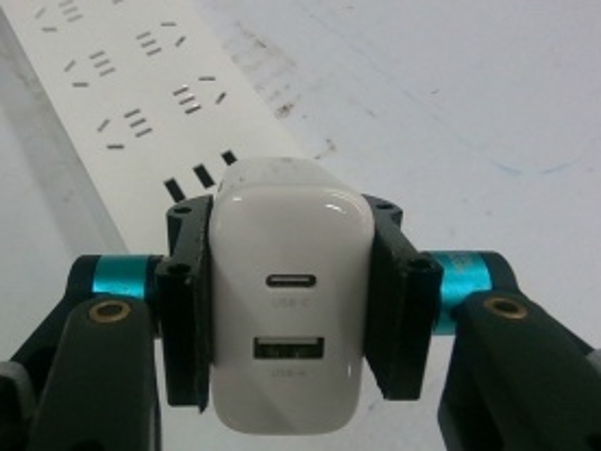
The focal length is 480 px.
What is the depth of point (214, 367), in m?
0.10
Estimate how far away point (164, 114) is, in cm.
21.8
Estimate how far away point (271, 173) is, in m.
0.10
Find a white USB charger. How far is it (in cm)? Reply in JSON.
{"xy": [292, 303], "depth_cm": 9.9}
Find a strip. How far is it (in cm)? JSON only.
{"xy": [140, 99], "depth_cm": 22.2}
